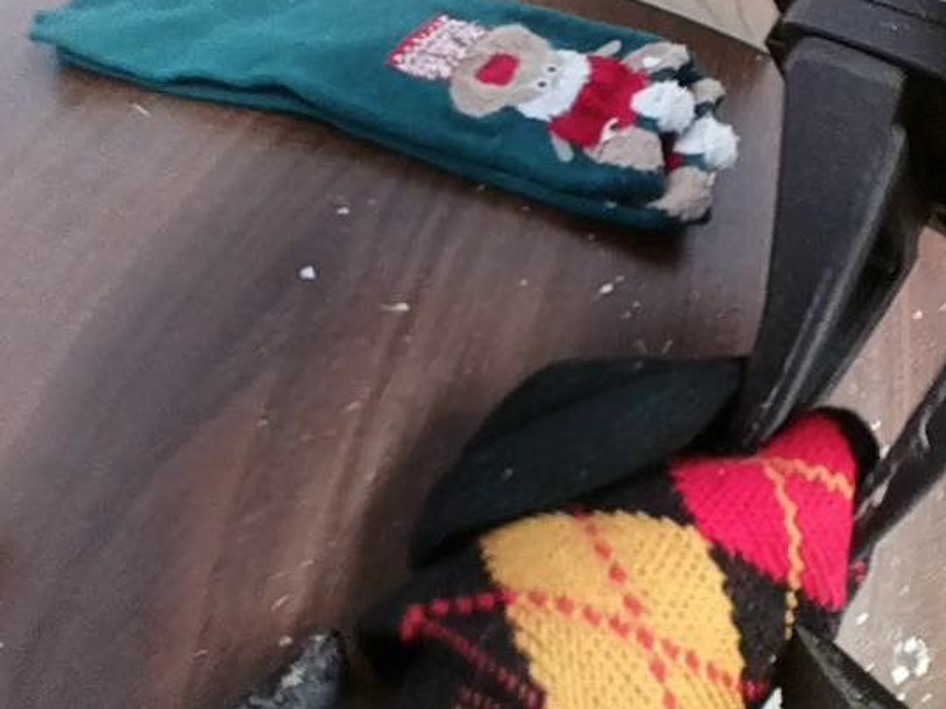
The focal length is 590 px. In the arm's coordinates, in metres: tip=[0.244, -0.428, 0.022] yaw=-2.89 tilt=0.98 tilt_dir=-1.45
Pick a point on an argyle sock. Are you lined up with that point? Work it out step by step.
Argyle sock: at (607, 625)
Where the gripper would land if it went straight down: (568, 664)
Offset right in the picture ≈ -0.001 m
Offset up in the picture ≈ 0.004 m
Picture right, in the arm's axes = (cos(yaw), sin(yaw)) = (cos(-2.89), sin(-2.89)) = (-0.969, -0.249)
Picture up, in the arm's axes = (-sin(yaw), cos(yaw)) = (0.249, -0.969)
Move = offset right × picture right + offset up × picture up = -0.001 × (-0.969, -0.249) + 0.004 × (0.249, -0.969) = (0.002, -0.004) m
Goal = tip + move = (0.244, -0.428) + (0.002, -0.004) = (0.246, -0.432) m
Length of the move = √(0.002² + (-0.004)²) = 0.004 m
Lined up (within 0.02 m)? 0.004 < 0.02, so yes
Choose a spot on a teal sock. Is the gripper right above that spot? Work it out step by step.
Teal sock: at (575, 114)
Where the gripper would land if it went straight down: (568, 664)
Offset right in the picture ≈ 0.002 m
Offset up in the picture ≈ 0.145 m
Picture right, in the arm's axes = (cos(yaw), sin(yaw)) = (cos(-2.89), sin(-2.89)) = (-0.969, -0.249)
Picture up, in the arm's axes = (-sin(yaw), cos(yaw)) = (0.249, -0.969)
Move = offset right × picture right + offset up × picture up = 0.002 × (-0.969, -0.249) + 0.145 × (0.249, -0.969) = (0.034, -0.141) m
Goal = tip + move = (0.244, -0.428) + (0.034, -0.141) = (0.278, -0.569) m
Length of the move = √(0.034² + (-0.141)²) = 0.145 m
Lined up (within 0.02 m)? 0.145 ≥ 0.02, so no
